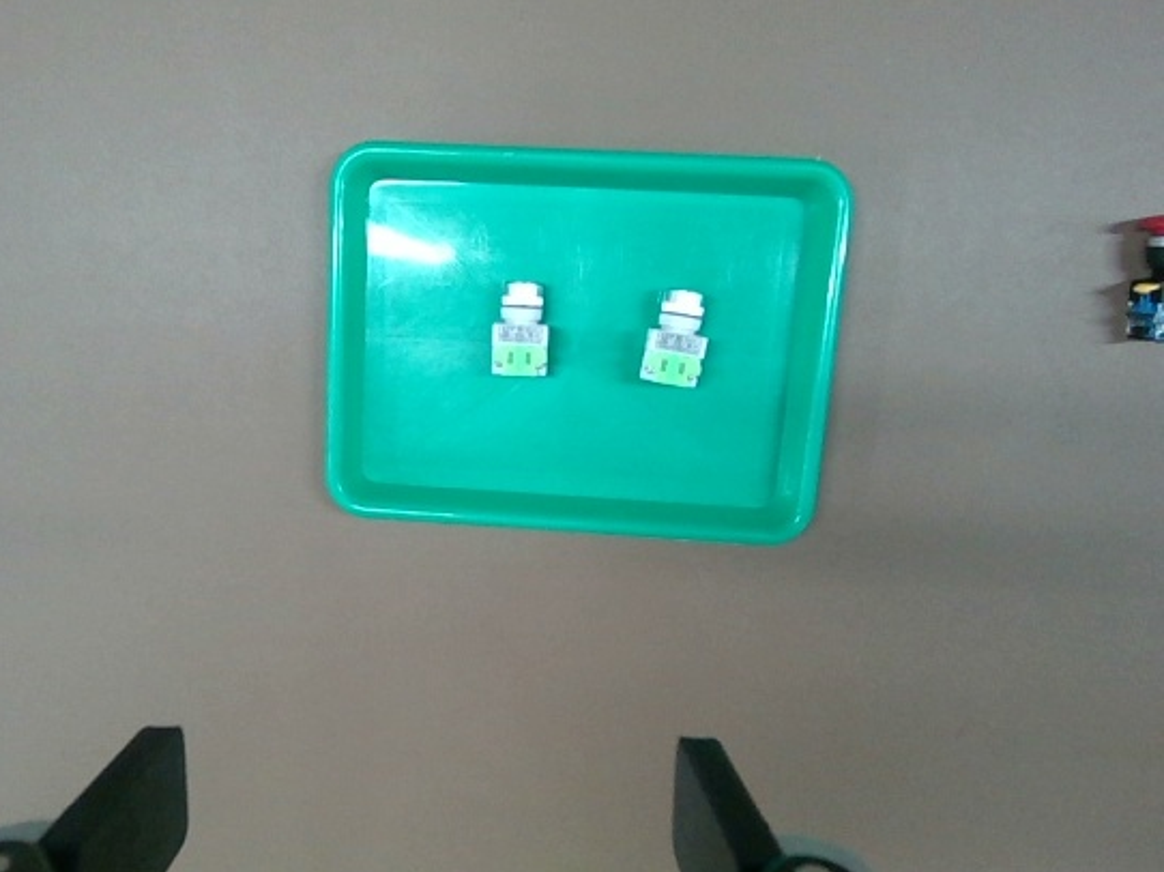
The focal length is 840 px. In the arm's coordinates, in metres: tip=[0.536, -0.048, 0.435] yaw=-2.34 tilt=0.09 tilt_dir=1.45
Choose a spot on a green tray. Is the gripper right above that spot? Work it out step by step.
Green tray: pixel (593, 449)
Going straight down, the gripper lands at: (514, 470)
Offset right in the picture ~ 0.057 m
Offset up in the picture ~ 0.015 m
Picture right, in the arm's axes = (cos(yaw), sin(yaw)) = (cos(-2.34), sin(-2.34)) = (-0.696, -0.718)
Picture up, in the arm's axes = (-sin(yaw), cos(yaw)) = (0.718, -0.696)
Move = offset right * picture right + offset up * picture up = 0.057 * (-0.696, -0.718) + 0.015 * (0.718, -0.696) = (-0.029, -0.051) m
Target = tip + move = (0.536, -0.048) + (-0.029, -0.051) = (0.507, -0.099) m
Length of the move = sqrt((-0.029)**2 + (-0.051)**2) = 0.059 m
Lined up (within 0.02 m)? 0.059 >= 0.02, so no
